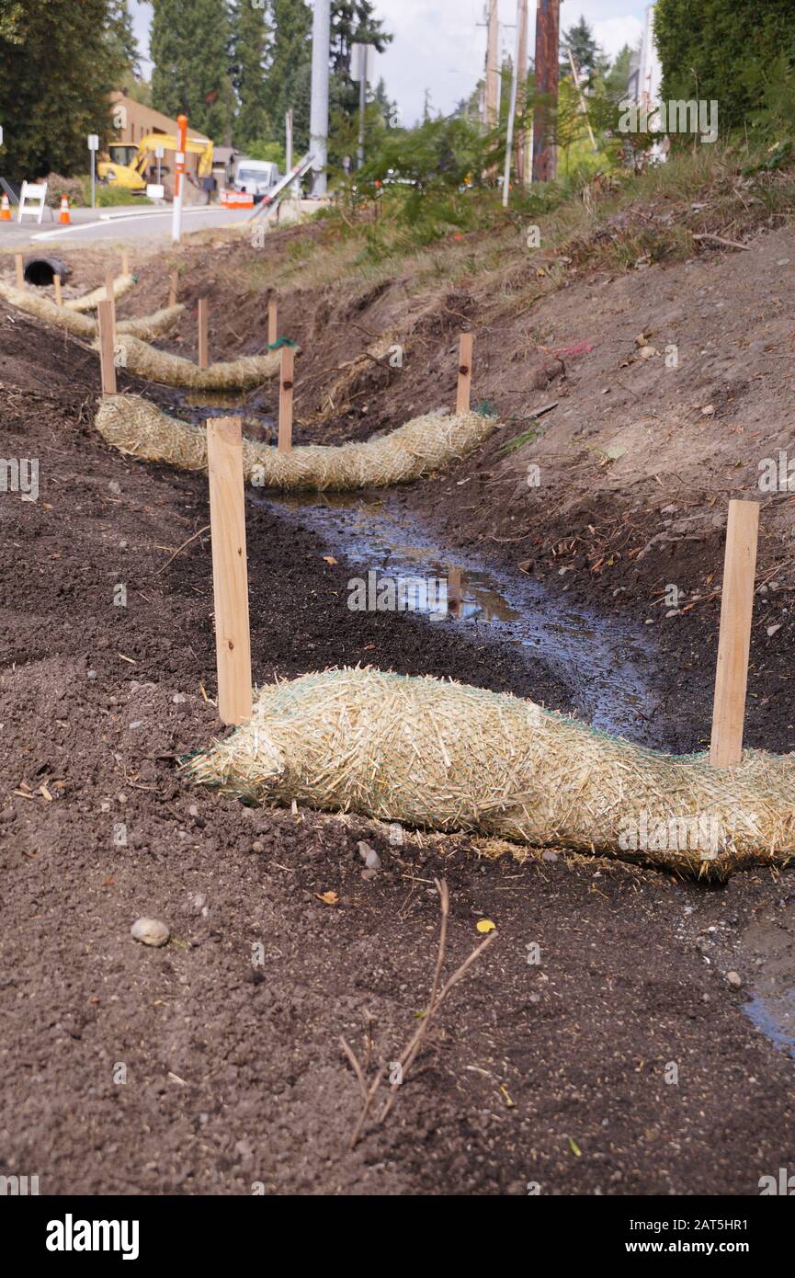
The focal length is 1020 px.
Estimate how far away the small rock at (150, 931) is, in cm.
292.4
